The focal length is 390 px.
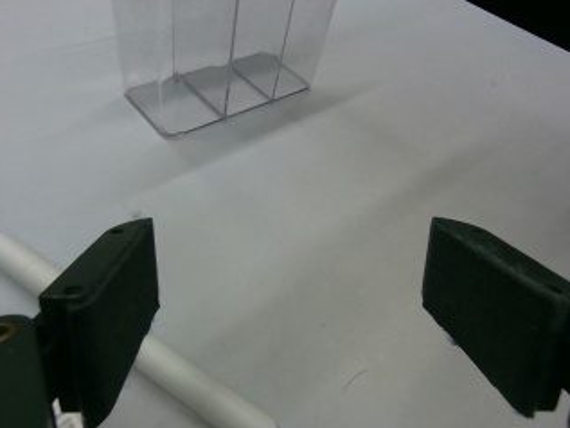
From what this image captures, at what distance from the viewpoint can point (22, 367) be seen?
52 mm

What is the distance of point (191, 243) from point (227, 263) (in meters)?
0.020

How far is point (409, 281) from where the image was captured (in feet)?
0.656

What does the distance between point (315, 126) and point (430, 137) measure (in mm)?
86

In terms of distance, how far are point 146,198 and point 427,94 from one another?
246mm

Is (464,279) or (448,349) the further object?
(448,349)

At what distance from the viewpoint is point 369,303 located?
18.7 cm

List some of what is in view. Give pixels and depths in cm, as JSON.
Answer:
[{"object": "white marker", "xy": [177, 376], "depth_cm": 14.1}, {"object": "holder", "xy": [227, 53], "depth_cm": 21.6}]

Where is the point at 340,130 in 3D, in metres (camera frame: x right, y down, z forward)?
(0.038, -0.058, 0.272)

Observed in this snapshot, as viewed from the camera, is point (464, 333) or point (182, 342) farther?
point (182, 342)

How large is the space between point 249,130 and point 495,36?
343 millimetres

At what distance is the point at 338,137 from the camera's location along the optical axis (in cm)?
26.7

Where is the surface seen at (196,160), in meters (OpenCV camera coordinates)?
(-0.052, -0.031, 0.226)

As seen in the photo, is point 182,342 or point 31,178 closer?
point 182,342

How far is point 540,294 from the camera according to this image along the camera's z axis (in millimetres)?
70

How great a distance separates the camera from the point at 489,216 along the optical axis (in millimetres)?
244

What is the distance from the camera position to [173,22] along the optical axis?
180 millimetres

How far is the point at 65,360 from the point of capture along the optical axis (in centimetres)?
6.4
